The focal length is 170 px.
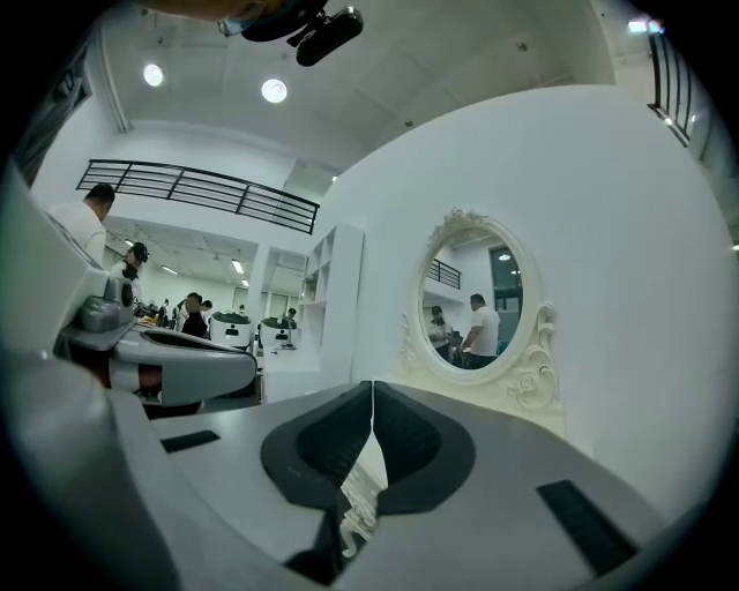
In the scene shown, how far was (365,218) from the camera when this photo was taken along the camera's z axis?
4.856 feet

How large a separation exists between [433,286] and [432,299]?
0.195ft

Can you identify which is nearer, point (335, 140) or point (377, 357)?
point (377, 357)

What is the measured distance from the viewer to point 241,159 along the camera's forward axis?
8.704ft

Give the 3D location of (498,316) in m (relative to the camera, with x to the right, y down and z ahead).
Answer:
(0.432, 0.069, 0.525)

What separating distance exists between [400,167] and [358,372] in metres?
1.563

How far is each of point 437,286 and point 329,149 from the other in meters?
4.454

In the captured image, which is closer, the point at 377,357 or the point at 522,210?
the point at 522,210

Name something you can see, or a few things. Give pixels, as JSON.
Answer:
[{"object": "mirror", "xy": [472, 304]}]

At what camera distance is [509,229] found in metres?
0.509

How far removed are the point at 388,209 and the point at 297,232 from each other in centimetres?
250.5

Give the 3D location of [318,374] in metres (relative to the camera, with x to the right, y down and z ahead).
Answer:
(-0.363, 0.523, 1.093)

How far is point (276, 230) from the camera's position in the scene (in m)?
2.859

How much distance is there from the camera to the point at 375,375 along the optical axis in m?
0.982

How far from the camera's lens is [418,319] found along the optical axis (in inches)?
31.11

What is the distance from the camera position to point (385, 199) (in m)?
1.277

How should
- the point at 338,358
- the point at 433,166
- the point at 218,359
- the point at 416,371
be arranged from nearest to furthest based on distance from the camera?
the point at 218,359 < the point at 416,371 < the point at 433,166 < the point at 338,358

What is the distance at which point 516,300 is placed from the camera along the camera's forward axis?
47.8 centimetres
